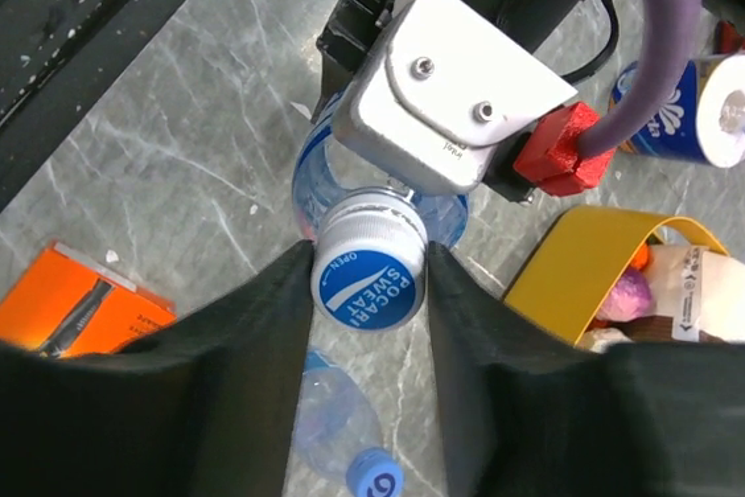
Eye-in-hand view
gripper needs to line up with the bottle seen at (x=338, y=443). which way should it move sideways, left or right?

left

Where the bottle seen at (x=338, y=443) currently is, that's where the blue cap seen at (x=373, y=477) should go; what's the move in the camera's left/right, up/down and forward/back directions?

left: 2.3 centimeters, then up: 0.7 centimeters, then forward: 2.9 centimeters

